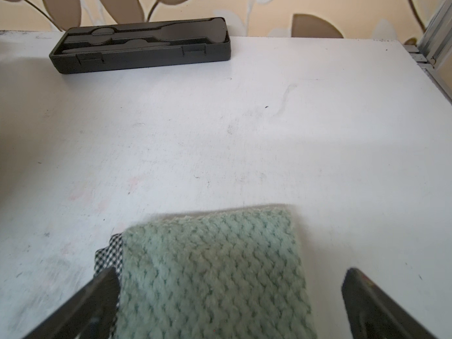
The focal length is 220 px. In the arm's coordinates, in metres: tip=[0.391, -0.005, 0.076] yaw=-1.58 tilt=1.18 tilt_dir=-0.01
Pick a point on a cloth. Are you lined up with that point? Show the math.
Cloth: at (210, 264)
Going straight down, the gripper lands at: (228, 306)
Gap right in the picture ≈ -0.012 m
Gap up in the picture ≈ 0.021 m
Picture right, in the arm's axes = (cos(yaw), sin(yaw)) = (cos(-1.58), sin(-1.58)) = (-0.009, -1.000)
Picture up, in the arm's axes = (-sin(yaw), cos(yaw)) = (1.000, -0.009)
Move = gap right · picture right + gap up · picture up = -0.012 · (-0.009, -1.000) + 0.021 · (1.000, -0.009) = (0.021, 0.012) m
Target = tip + move = (0.391, -0.005) + (0.021, 0.012) = (0.412, 0.007) m
Length of the move = √(0.021² + 0.012²) = 0.024 m
Lined up (within 0.02 m)? 0.024 ≥ 0.02, so no
